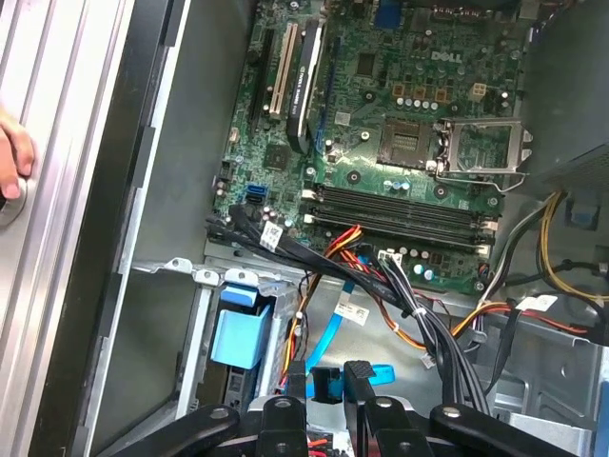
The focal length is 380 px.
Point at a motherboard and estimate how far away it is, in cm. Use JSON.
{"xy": [375, 119], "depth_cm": 33.6}
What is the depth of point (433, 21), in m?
0.335
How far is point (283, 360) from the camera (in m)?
0.249
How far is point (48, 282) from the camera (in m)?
0.379
